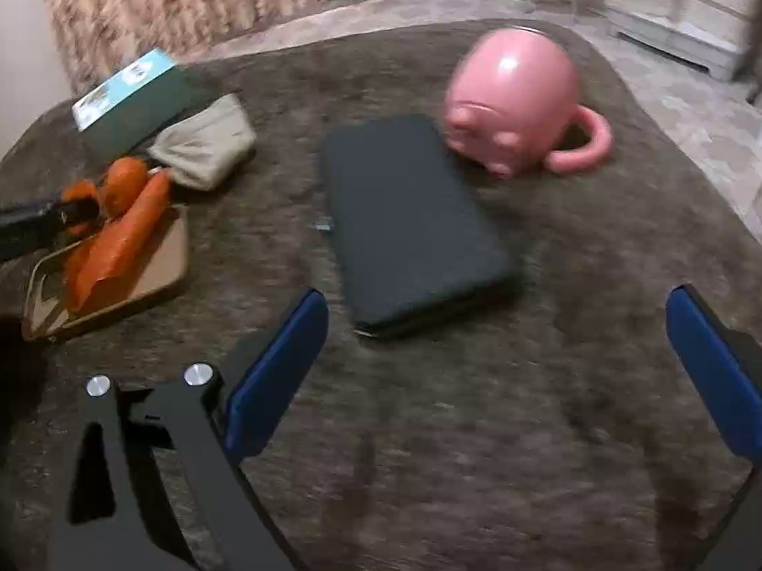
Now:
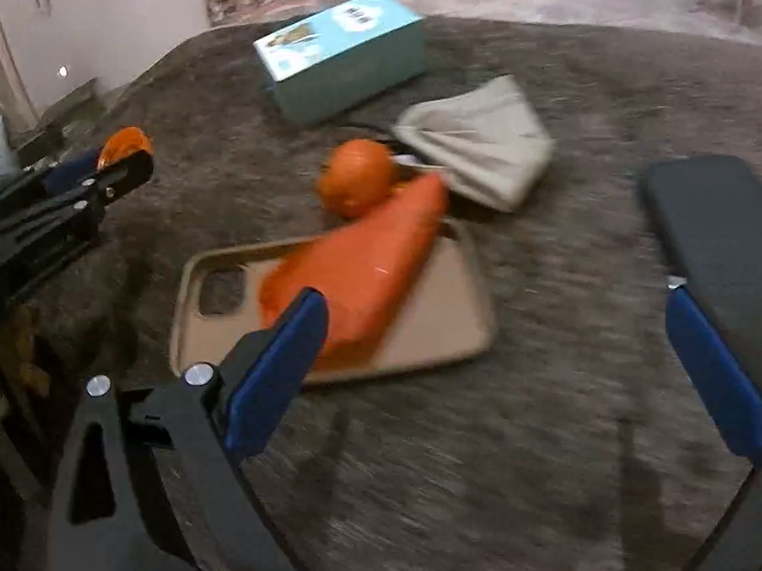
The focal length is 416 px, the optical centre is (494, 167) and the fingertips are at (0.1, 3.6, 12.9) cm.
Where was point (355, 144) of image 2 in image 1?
[120, 162]
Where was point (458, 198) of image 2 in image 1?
[180, 188]
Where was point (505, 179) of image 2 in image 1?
[208, 167]
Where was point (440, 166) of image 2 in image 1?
[171, 167]
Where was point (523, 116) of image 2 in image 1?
[238, 121]
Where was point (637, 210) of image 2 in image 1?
[316, 174]
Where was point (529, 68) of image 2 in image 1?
[263, 84]
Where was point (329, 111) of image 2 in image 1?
[122, 149]
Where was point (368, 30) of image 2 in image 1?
[140, 81]
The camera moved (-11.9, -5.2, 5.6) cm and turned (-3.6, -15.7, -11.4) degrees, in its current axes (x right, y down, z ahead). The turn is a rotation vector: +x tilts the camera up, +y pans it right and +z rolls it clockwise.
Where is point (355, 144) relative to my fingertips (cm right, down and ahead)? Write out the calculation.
In image 1: (120, 162)
Lens distortion: too large to triangulate
Estimated depth ≈ 19.6 cm
Right of the camera ≈ -6.8 cm
Down from the camera ≈ -1.1 cm
From the fingertips = (right, down, depth) - fingertips = (-6.8, -1.1, 19.6) - (0.1, 3.6, 12.9) = (-6.9, -4.7, 6.7) cm
Between the fingers? no
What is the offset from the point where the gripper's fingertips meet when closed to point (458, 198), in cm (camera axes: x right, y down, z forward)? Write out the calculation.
In image 1: (180, 188)
Lens distortion: too large to triangulate
Estimated depth ≈ 22.0 cm
Right of the camera = (x - centre x) × depth / focal length = (458 - 494) × 22.0 / 416 = -1.9 cm
Down from the camera = (y - centre y) × depth / focal length = (198 - 167) × 22.0 / 416 = 1.6 cm
From the fingertips = (right, down, depth) - fingertips = (-1.9, 1.6, 22.0) - (0.1, 3.6, 12.9) = (-2.0, -2.0, 9.1) cm
Between the fingers? no
